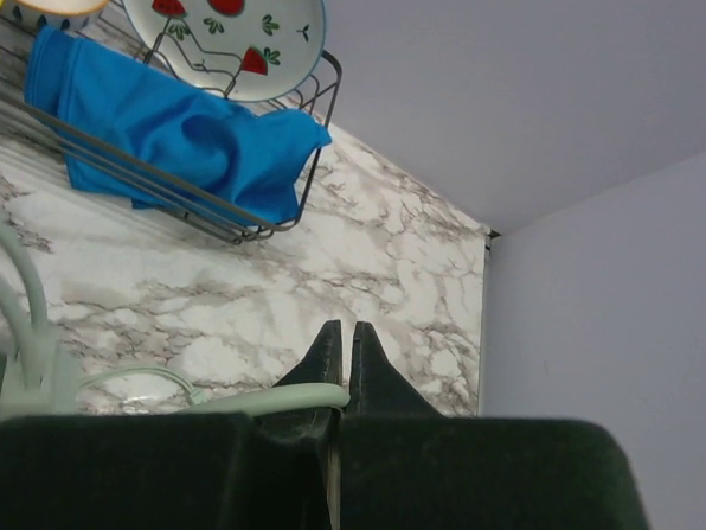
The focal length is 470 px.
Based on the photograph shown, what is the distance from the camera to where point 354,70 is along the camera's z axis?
58.9 centimetres

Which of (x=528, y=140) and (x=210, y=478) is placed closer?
(x=210, y=478)

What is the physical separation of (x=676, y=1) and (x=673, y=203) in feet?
0.850

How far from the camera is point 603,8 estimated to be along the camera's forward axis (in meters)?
0.467

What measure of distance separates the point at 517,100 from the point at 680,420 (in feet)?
1.377

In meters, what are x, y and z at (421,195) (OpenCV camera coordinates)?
(0.109, -0.111, 0.738)

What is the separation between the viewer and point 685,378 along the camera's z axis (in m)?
0.511

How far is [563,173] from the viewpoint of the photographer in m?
0.678

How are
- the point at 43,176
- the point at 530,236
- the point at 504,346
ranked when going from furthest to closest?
the point at 530,236, the point at 504,346, the point at 43,176

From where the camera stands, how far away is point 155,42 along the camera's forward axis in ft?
1.604

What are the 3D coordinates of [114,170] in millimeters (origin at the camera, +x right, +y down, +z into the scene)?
(-207, -82, 407)

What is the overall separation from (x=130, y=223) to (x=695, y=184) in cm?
68.0

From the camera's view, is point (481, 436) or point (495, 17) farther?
point (495, 17)

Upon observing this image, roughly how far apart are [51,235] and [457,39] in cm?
46.6

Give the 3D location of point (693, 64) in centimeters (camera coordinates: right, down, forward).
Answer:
(37.8, -22.2, 49.9)

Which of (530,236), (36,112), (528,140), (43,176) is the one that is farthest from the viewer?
(530,236)

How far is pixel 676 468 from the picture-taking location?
0.484m

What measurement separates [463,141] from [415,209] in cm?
12.4

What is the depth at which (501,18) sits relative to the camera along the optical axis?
496 mm

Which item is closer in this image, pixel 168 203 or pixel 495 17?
pixel 168 203

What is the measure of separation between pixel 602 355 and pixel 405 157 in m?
0.392

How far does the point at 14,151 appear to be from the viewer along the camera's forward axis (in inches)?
16.46

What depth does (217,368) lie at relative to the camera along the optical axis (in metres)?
0.466
